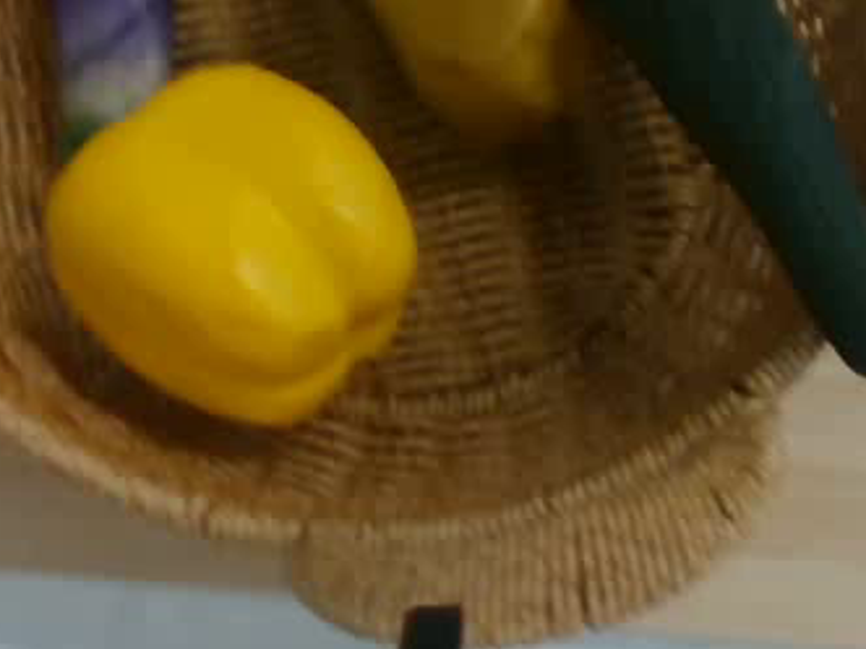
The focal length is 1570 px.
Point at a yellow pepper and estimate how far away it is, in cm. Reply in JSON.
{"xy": [225, 230], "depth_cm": 34.5}
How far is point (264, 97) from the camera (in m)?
0.36
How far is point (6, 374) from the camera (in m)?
0.36
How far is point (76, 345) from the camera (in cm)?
39.3
